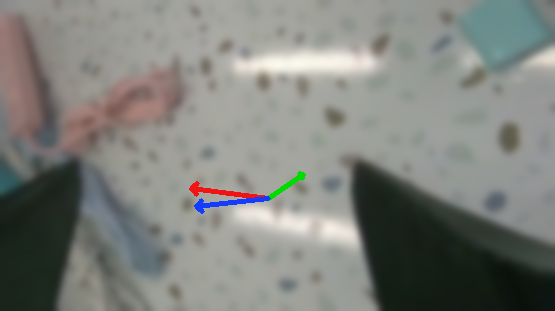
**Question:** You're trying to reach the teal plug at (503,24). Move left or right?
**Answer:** Right.

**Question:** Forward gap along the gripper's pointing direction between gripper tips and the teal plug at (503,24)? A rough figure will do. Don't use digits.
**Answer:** Fifteen centimetres.

